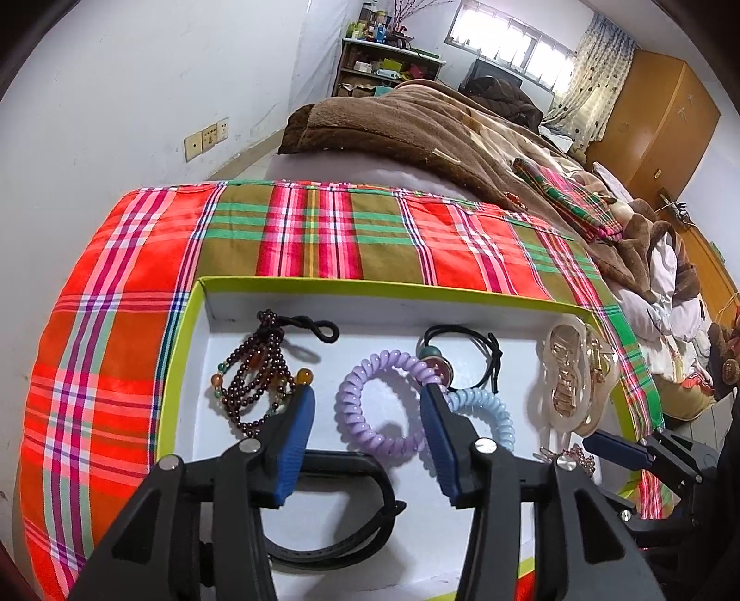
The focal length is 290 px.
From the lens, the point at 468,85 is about 150.2 cm away.
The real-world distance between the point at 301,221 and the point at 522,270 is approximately 20.0 cm.
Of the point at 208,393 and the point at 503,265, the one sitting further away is the point at 503,265.
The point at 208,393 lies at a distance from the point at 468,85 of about 241.6 cm.
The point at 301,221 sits 19.7 cm from the camera.
